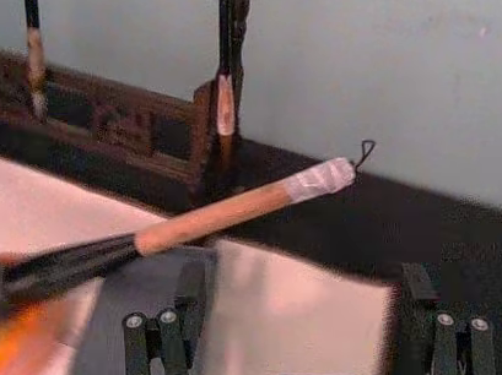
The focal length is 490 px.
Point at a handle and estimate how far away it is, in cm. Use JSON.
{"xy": [328, 177], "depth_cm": 23.1}
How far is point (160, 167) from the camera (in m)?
0.33
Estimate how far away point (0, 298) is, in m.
0.21
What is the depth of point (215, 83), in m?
0.29
